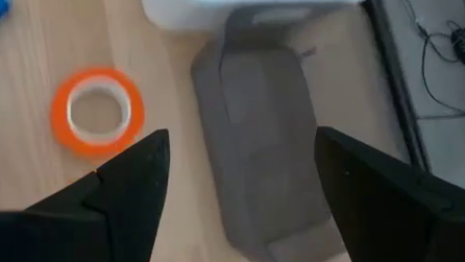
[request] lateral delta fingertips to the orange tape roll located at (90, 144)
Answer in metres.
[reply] Left: 0.089 m
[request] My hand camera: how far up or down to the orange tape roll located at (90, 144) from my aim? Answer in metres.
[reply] Down: 0.061 m
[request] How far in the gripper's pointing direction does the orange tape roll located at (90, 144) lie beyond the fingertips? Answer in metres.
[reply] Around 0.099 m
